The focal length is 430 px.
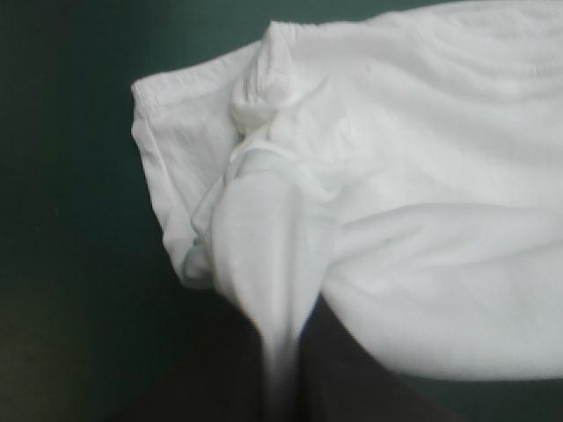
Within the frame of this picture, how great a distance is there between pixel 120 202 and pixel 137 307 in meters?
0.058

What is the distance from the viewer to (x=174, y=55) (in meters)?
0.265

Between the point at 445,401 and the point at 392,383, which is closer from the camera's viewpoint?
the point at 392,383

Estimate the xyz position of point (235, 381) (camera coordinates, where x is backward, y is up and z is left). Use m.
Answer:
(-0.069, -0.030, 0.007)

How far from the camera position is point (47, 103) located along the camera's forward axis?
0.252m

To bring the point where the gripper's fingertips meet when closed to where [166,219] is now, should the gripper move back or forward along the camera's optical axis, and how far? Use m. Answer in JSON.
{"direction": "forward", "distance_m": 0.115}

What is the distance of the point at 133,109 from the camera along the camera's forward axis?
0.256 meters

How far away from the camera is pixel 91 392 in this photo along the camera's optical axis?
22.6cm

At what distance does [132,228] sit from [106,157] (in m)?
0.043

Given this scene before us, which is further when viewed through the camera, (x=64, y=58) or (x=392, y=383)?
(x=64, y=58)

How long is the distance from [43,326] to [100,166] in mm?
90

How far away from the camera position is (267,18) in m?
0.276

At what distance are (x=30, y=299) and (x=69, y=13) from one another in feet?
0.548

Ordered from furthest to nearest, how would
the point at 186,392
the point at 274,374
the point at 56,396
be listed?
1. the point at 56,396
2. the point at 274,374
3. the point at 186,392

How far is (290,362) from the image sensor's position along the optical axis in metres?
0.089

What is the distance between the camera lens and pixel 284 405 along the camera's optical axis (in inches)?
3.45

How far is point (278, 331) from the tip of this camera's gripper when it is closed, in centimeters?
2.8

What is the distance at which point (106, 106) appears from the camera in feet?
0.837

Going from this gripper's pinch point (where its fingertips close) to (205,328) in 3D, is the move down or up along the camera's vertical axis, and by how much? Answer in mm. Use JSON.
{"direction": "down", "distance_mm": 44}

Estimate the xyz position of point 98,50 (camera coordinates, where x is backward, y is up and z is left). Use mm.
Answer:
(-261, 83, 106)

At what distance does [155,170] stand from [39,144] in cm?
6.8

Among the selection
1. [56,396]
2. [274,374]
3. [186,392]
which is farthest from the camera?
[56,396]

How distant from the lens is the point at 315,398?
6.4 cm

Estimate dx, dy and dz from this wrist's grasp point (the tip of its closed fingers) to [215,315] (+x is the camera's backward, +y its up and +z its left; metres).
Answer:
(-0.119, -0.037, 0.035)

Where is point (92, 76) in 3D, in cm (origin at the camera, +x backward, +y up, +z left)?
(-25.8, 6.6, 10.9)

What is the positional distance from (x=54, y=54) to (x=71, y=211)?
0.094 m
